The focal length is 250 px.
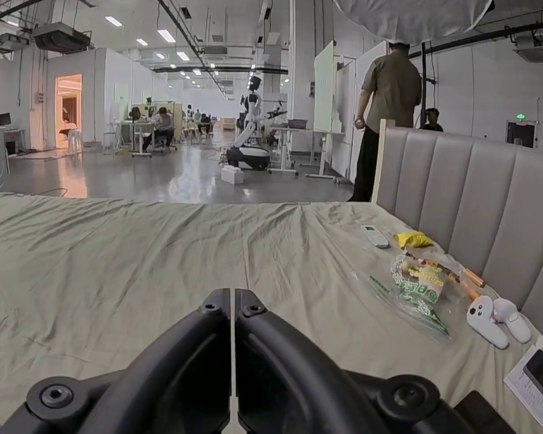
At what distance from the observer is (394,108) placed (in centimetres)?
175.5

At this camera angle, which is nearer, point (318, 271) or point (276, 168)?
point (318, 271)

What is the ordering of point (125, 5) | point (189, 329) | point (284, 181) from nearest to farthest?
1. point (189, 329)
2. point (284, 181)
3. point (125, 5)

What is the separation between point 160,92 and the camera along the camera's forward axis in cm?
585.6

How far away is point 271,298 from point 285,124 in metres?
3.994

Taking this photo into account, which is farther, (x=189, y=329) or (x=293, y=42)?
(x=293, y=42)

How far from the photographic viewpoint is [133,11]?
448.9cm

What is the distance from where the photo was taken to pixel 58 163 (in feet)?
12.396

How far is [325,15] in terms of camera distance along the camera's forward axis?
4.628 m

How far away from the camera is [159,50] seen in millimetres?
5608

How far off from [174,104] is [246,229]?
605.4 cm

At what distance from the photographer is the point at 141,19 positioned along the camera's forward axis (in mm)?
4866

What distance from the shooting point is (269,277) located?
0.567m

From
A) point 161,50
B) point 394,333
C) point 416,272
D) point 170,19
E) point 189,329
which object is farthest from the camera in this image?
point 161,50

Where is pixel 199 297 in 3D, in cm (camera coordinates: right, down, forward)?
(-13.7, 16.2, 47.4)

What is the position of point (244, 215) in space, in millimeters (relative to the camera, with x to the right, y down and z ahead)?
(-96, -5, 904)

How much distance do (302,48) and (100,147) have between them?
5.646m

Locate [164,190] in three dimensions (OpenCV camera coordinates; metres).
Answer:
(-1.273, -0.307, 2.827)

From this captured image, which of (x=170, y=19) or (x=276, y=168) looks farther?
(x=170, y=19)

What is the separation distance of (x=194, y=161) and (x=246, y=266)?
4182mm

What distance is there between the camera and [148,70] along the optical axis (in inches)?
223.64

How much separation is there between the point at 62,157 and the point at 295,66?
5713 mm

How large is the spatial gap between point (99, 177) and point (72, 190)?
0.711 m
